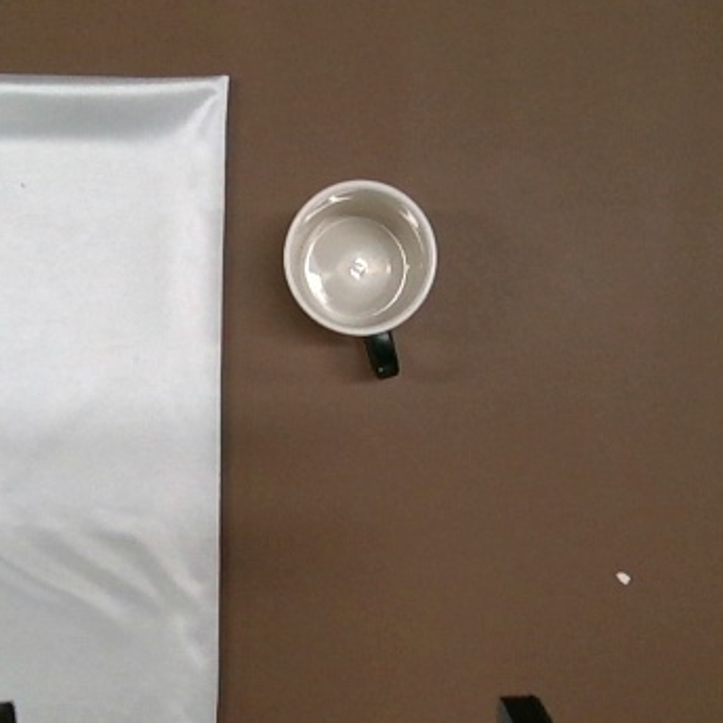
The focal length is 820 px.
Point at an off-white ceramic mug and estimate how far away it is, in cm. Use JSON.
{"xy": [358, 242], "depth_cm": 58.5}
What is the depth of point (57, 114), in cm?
58.5
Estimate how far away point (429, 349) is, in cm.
59.5
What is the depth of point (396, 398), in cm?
59.9
